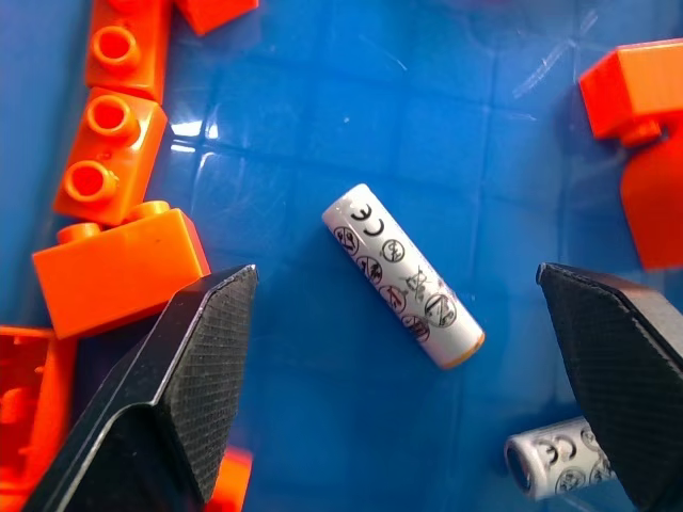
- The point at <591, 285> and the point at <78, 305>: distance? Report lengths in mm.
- About 107 millimetres
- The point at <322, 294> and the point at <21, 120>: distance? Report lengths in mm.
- About 96 millimetres
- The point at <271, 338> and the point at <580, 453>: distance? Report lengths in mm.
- About 84 millimetres
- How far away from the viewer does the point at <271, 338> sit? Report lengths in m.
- About 0.115 metres
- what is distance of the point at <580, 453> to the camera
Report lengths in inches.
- About 4.1 inches
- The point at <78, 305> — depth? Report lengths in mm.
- About 93 millimetres
